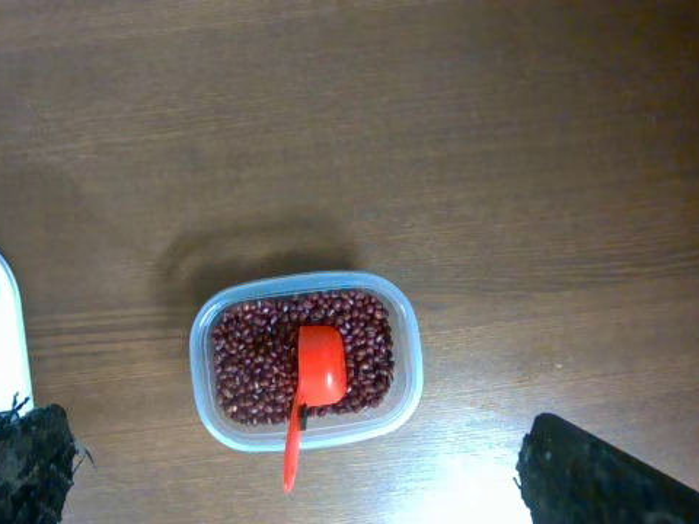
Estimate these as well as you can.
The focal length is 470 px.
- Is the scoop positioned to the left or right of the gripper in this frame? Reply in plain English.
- For alignment with the scoop, the direction of travel is right.
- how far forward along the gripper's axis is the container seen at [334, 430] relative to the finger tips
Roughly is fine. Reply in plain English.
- Depth-wise, along the approach, the container seen at [334, 430] lies in front of the fingers by 0.18 m.
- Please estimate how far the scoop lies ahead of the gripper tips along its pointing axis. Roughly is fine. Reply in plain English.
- Depth-wise, along the approach, the scoop lies in front of the fingers by 0.20 m.
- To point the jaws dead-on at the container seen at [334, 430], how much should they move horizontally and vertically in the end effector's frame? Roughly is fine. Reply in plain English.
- The in-plane displacement from the gripper axis to the container seen at [334, 430] amounts to 0.02 m right and 0.17 m down.
